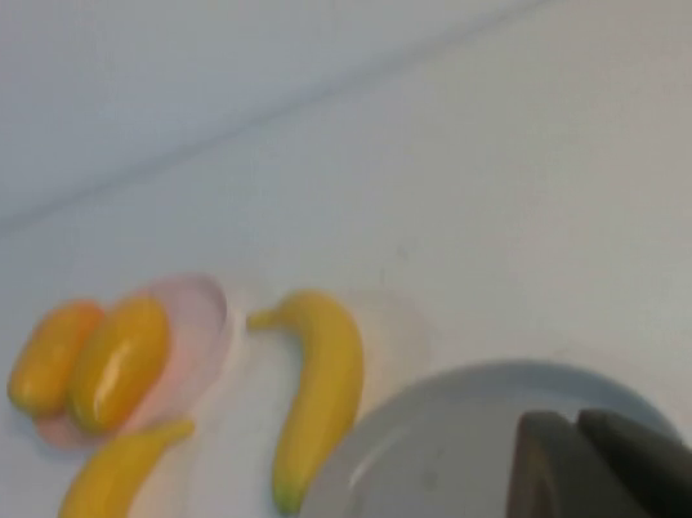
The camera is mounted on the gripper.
Imagine looking back at the camera from the far side of the scene. Would the banana near (324, 409) be on your right or left compared to the plump fruit near (38, 385)?
Left

With sorted(objs, key=lambda o: -o.x), would the pink plate near (195, 302) appear before or after a detection at the image's centre column?
After

Swinging the camera left or right would put the pink plate near (195, 302) farther from the centre of view. Which is it?
Right

Which way could the plump fruit near (38, 385) slide in the image and risk hitting the banana near (324, 409), left or right?
Right

